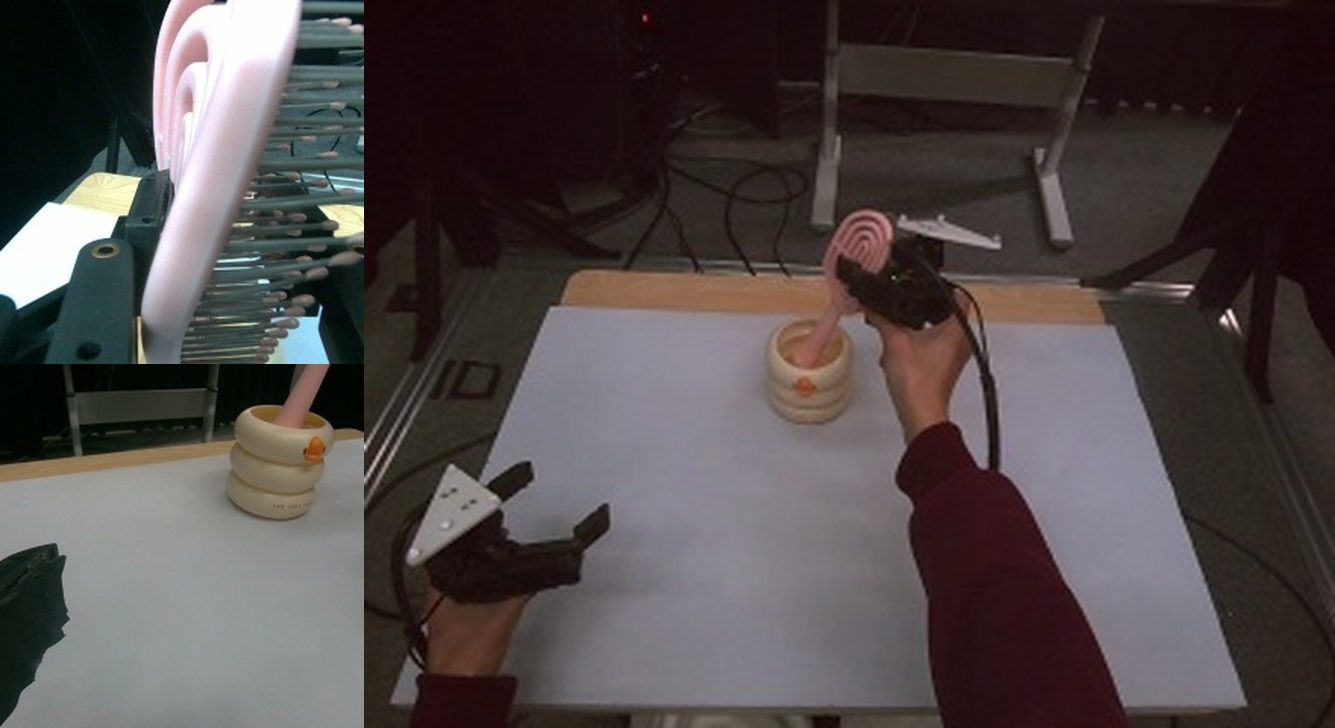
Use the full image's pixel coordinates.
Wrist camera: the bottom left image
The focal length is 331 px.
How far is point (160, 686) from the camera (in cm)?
20.2
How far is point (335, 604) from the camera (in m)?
0.269
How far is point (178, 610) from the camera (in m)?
0.250
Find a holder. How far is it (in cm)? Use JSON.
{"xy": [278, 461], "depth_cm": 32.2}
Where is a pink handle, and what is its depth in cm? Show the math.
Location: (304, 393)
Opposite edges: (292, 388), (313, 399)
Span in the image = √((313 - 292)² + (399 - 388)²) = 24 px
Actual span ≈ 2.5 cm
Distance = focal length · actual span / span in the image = 331 · 2.5 / 24 = 34.5 cm
